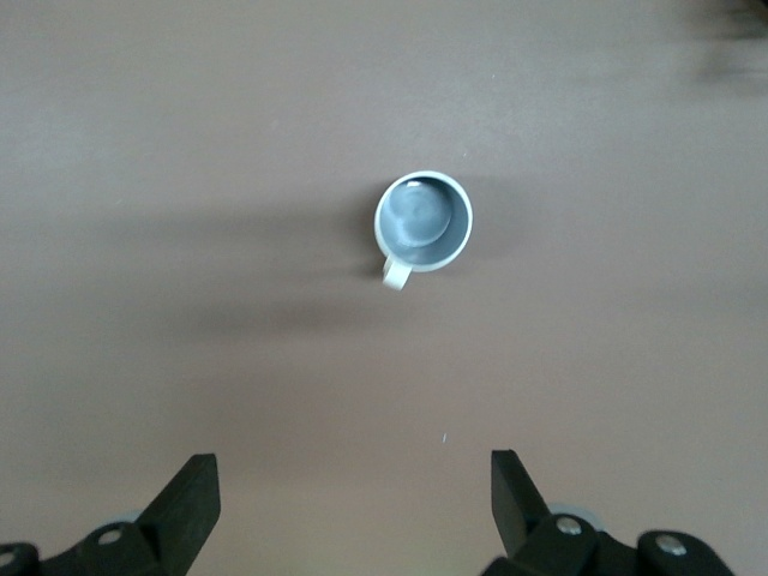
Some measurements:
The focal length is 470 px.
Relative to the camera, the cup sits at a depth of 48 cm.
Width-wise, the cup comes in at 10 cm.
